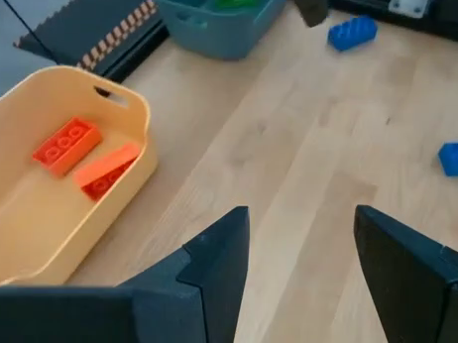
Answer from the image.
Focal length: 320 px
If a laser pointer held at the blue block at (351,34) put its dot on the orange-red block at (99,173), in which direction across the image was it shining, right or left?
left
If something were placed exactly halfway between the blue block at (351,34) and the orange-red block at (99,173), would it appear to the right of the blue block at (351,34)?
no
